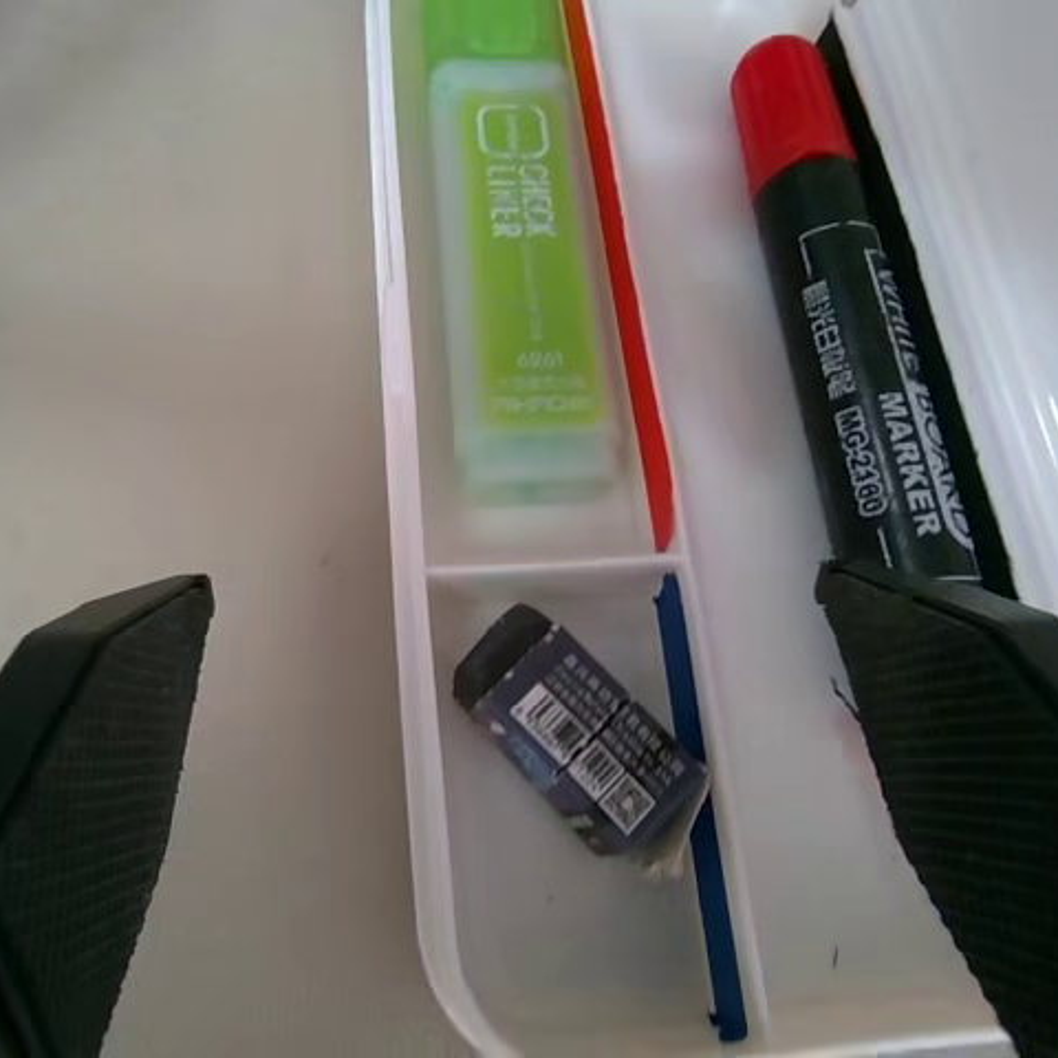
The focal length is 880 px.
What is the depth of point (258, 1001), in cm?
9.1
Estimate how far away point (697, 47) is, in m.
0.16
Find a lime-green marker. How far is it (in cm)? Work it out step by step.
Pixel: (530, 336)
Opposite edges: (438, 254), (599, 242)
Apparent span = √((599 - 438)² + (254 - 242)²) = 161 px
Real span ≈ 2.5 cm
Distance from the camera = focal length · real span / apparent span = 880 · 2.5 / 161 = 13.7 cm
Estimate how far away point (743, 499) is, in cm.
12.6
